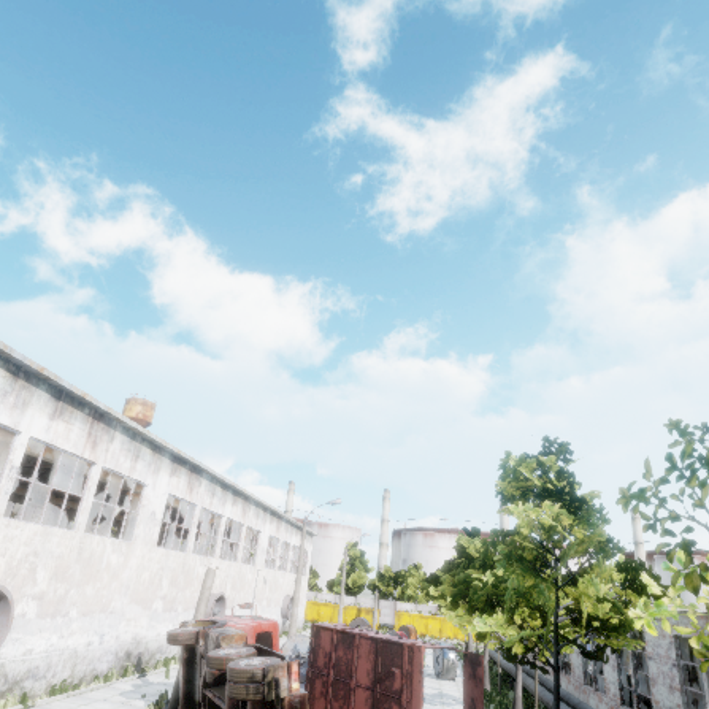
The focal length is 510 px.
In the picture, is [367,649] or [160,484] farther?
[160,484]

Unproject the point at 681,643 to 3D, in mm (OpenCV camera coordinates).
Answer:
(11216, 10057, 17651)

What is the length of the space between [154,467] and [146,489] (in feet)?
3.57

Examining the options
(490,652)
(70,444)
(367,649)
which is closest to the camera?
(367,649)

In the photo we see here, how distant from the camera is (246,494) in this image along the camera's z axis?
34.4 m

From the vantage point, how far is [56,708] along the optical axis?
15131 mm

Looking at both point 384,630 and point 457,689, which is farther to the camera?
point 384,630

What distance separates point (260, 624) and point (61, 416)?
10.0 m

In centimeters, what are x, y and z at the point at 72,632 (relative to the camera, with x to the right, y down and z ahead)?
(-1048, 1035, 1766)

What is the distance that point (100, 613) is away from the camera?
19.3 meters

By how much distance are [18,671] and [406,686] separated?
1242 cm

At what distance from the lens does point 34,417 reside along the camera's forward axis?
16.0 meters

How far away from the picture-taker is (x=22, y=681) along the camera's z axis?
1538 cm

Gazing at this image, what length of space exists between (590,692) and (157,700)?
21879 millimetres

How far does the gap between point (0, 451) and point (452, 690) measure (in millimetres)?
25639

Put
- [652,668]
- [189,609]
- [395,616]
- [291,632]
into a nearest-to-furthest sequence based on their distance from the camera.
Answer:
[652,668] → [189,609] → [291,632] → [395,616]

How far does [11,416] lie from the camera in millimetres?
15131

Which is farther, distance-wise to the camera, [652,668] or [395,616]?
[395,616]

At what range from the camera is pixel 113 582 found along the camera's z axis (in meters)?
20.1

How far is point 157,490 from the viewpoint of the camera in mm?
23587

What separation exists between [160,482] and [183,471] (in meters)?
2.23

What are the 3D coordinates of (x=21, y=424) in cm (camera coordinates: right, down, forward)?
(-1065, 229, 1549)

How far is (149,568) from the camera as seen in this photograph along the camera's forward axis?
22.9 metres
